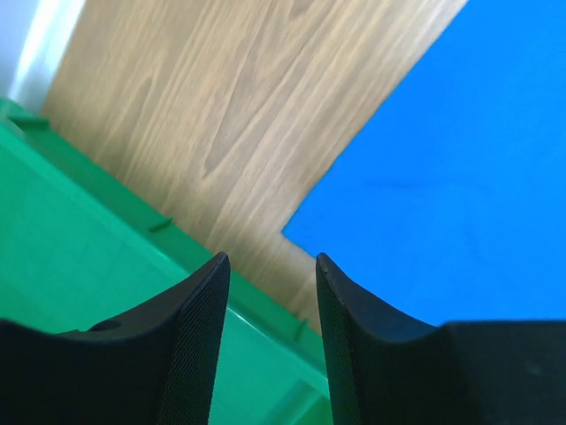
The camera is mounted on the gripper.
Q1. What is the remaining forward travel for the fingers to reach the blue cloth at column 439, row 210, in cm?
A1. 6.6 cm

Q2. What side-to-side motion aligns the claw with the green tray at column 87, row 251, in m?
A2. Left 0.161 m

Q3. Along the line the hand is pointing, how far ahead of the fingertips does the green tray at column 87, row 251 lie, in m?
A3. 0.082 m

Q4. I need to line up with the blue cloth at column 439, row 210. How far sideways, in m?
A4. Right 0.107 m

